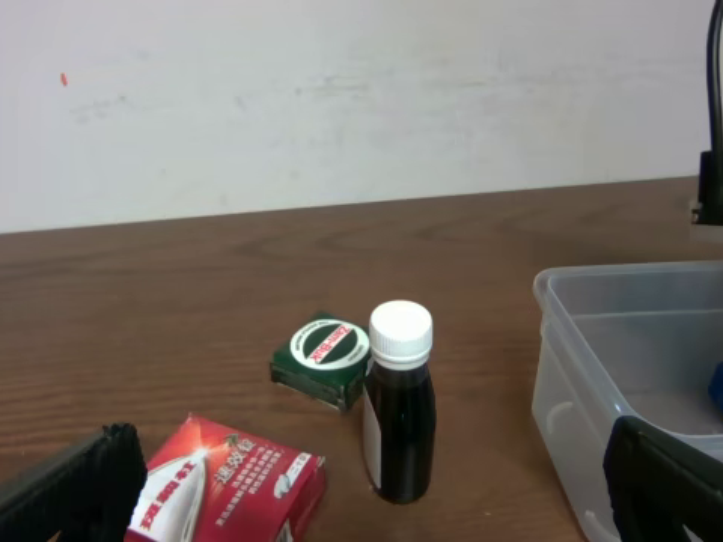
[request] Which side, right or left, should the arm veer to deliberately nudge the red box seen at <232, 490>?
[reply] left
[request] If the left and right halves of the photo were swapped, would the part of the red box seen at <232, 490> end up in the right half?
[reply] yes
